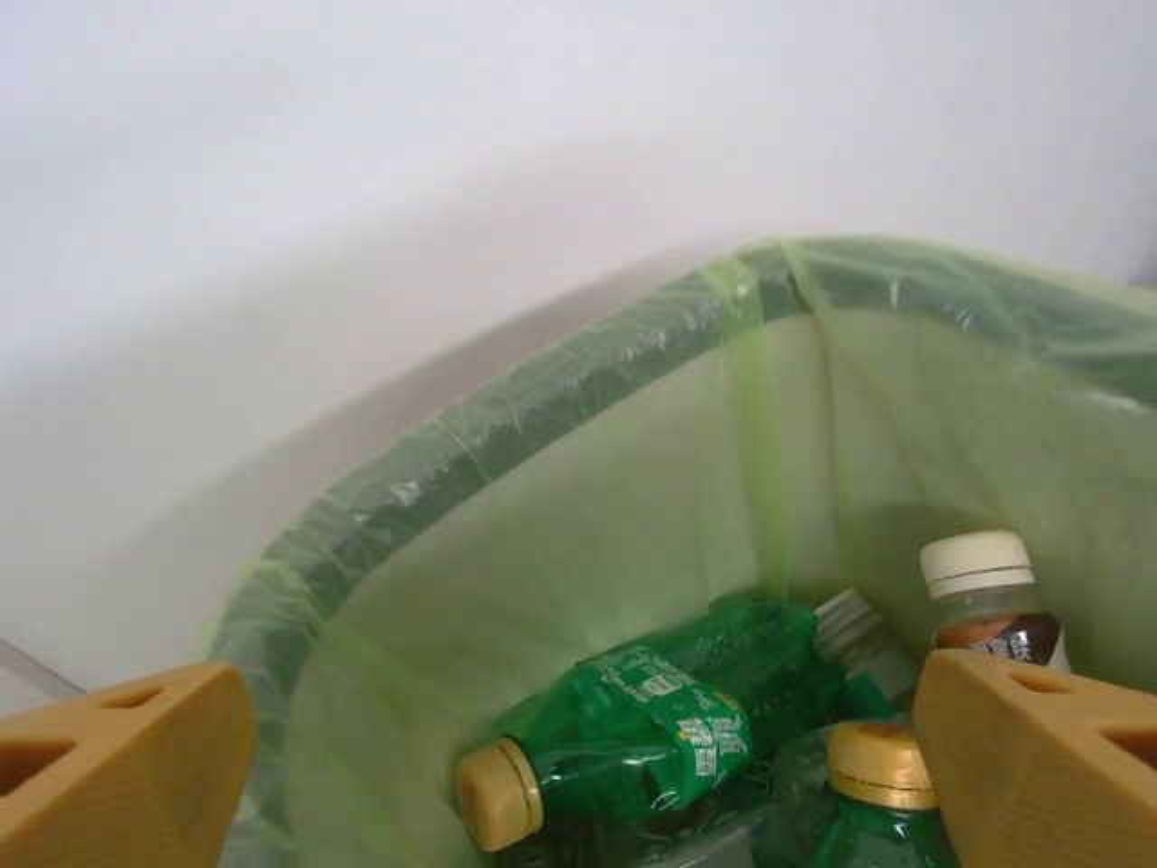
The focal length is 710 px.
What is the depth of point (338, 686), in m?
0.18
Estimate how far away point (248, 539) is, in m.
0.38
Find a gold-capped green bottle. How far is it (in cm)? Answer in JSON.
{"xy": [877, 769], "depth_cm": 19.4}
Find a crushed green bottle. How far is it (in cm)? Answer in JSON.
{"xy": [671, 717], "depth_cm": 24.3}
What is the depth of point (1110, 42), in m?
0.43
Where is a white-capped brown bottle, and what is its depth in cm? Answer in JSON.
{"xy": [987, 599], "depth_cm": 22.0}
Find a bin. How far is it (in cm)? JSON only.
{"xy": [543, 389], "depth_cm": 20.6}
